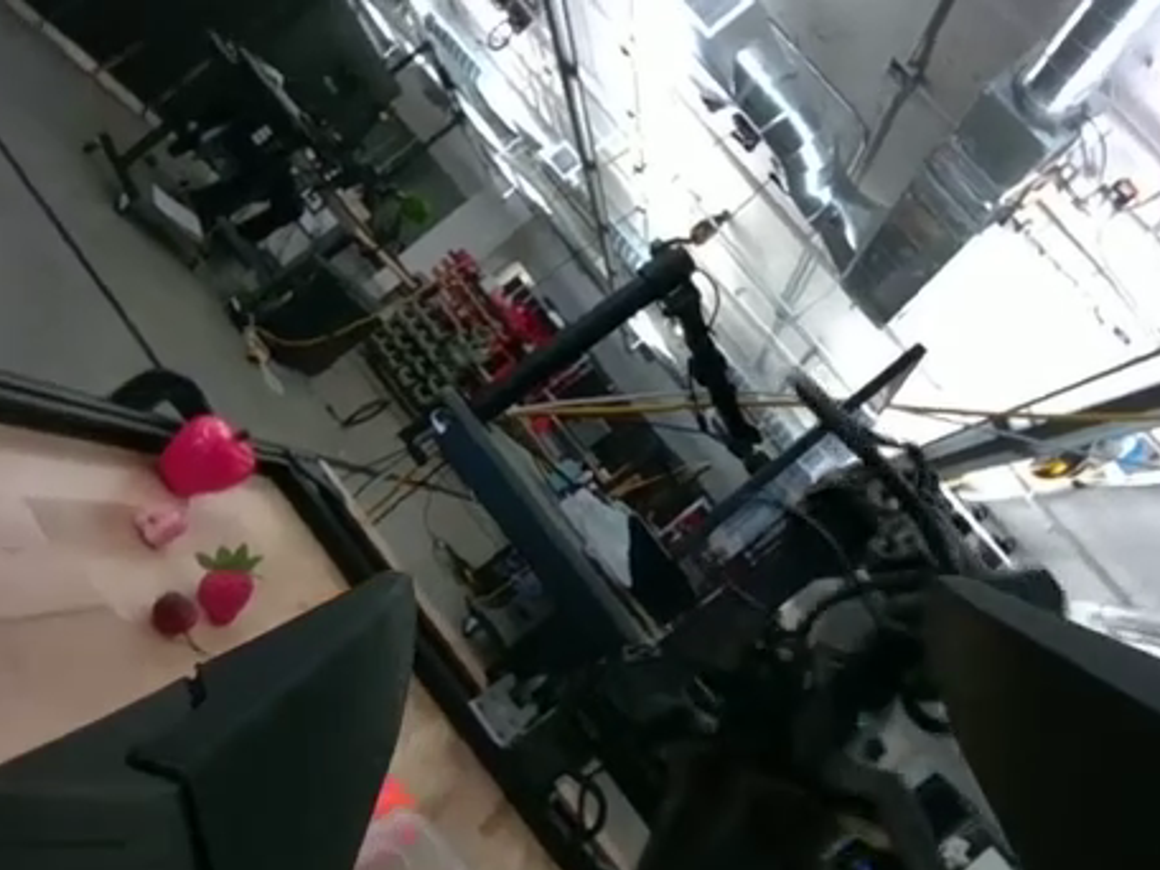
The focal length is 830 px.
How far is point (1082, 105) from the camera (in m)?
2.623
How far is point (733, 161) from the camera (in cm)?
456.8
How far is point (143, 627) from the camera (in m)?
0.485
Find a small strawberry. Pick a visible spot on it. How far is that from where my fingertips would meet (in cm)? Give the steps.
Where the fingertips would meet: pixel (676, 610), depth: about 11.0 cm
Small strawberry: pixel (227, 568), depth: about 57.4 cm
Ahead = object depth - fingertip depth = 57.4 - 11.0 = 46.4 cm
Right of the fingertips: about -27.0 cm
Down from the fingertips: about 5.3 cm
Straight-line distance = sqrt(ahead^2 + right^2 + down^2) = sqrt(46.4^2 + (-27.0)^2 + 5.3^2) = 53.9 cm
